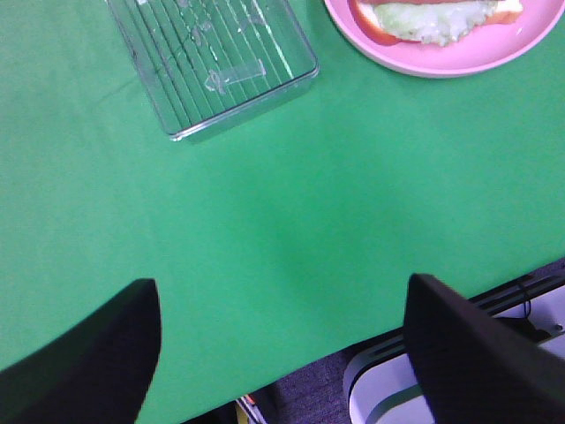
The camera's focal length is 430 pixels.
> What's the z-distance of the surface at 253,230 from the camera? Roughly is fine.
15 in
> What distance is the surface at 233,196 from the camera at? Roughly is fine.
15 in
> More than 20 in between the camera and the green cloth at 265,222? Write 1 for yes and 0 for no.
0
